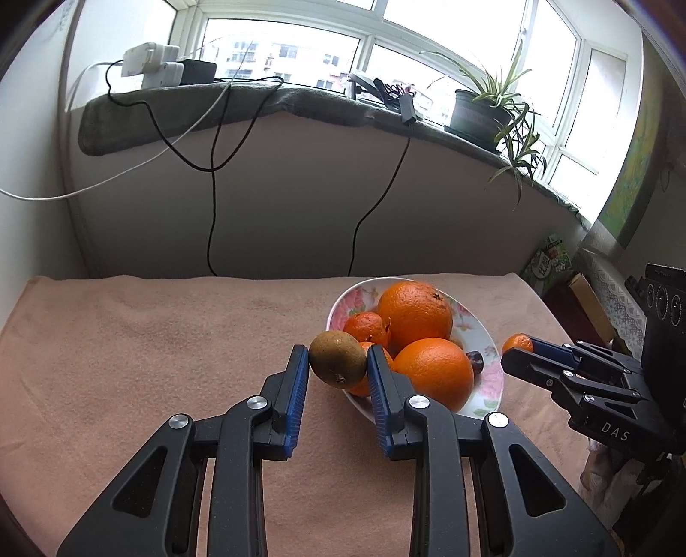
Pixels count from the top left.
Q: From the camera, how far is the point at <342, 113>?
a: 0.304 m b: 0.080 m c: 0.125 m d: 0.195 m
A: a
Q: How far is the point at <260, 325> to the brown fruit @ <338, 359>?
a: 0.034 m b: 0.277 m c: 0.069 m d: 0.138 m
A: d
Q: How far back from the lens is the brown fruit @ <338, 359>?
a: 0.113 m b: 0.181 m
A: a
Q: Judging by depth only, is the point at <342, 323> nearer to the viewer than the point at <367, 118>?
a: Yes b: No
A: a
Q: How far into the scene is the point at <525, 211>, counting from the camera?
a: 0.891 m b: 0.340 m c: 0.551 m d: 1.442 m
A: c
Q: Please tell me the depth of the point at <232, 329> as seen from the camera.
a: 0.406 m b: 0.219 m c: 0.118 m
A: b
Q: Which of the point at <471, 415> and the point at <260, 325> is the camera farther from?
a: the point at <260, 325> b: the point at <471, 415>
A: a
